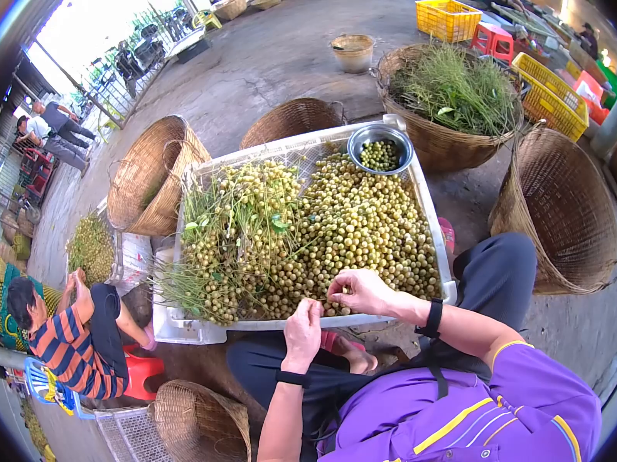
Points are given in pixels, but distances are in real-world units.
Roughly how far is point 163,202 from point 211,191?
0.279m

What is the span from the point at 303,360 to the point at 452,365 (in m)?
0.285

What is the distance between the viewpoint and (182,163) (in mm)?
788

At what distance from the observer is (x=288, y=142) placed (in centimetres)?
76.1

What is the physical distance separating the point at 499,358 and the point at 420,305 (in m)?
0.172

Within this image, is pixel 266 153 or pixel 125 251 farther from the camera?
pixel 125 251

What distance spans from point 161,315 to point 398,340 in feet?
3.299

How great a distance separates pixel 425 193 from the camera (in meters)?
0.566

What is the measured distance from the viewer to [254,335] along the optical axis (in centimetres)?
62.0

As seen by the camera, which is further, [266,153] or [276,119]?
[276,119]

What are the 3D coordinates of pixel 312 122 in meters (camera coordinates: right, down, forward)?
(0.022, -0.560, 1.131)

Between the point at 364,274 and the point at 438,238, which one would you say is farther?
the point at 438,238

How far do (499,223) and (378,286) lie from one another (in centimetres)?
57.1

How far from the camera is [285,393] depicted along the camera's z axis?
0.333 meters

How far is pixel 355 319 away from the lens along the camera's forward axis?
0.511 m

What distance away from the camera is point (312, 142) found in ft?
2.424

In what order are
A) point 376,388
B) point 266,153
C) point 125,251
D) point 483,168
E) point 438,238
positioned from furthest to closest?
point 125,251 → point 483,168 → point 266,153 → point 438,238 → point 376,388

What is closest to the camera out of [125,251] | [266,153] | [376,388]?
[376,388]

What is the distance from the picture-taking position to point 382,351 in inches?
29.83

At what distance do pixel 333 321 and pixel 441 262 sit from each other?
0.968 feet

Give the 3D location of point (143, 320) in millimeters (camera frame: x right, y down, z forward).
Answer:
(-938, 507, 1035)

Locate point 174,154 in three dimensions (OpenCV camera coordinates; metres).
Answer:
(-0.784, -0.446, 1.170)

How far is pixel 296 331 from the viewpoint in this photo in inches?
15.72
